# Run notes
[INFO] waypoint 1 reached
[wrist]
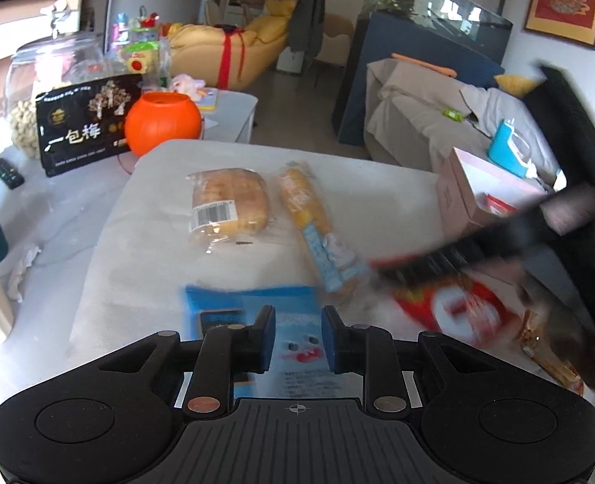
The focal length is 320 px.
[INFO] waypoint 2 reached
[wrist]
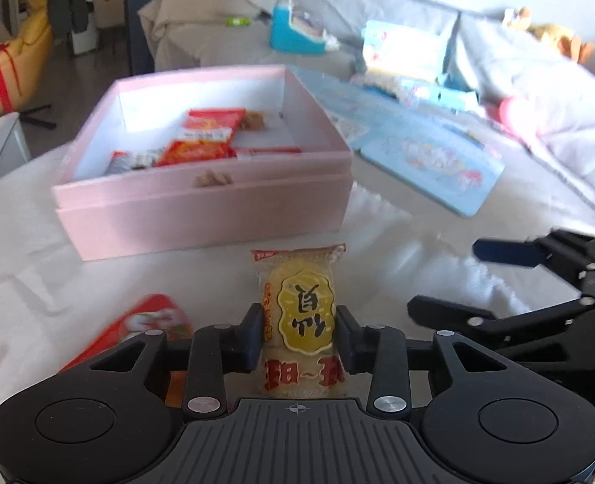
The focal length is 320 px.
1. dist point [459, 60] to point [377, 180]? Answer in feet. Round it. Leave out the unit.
2
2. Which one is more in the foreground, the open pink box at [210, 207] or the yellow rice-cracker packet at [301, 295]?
yellow rice-cracker packet
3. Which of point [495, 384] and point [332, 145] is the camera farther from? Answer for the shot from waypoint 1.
point [332, 145]
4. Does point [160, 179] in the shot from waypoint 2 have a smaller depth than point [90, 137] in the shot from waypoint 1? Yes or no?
yes
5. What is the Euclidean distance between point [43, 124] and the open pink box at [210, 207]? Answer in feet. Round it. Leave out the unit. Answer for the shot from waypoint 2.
6
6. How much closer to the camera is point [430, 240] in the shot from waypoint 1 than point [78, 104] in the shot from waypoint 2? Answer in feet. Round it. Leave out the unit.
4
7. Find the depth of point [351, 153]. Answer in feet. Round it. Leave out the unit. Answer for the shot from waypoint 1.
6
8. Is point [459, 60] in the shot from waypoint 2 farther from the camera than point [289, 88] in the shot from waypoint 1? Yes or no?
no
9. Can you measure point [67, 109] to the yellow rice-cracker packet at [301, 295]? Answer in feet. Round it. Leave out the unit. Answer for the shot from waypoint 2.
7
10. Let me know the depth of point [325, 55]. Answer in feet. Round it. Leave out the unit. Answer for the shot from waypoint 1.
9
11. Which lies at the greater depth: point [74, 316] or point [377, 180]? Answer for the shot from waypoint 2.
point [377, 180]
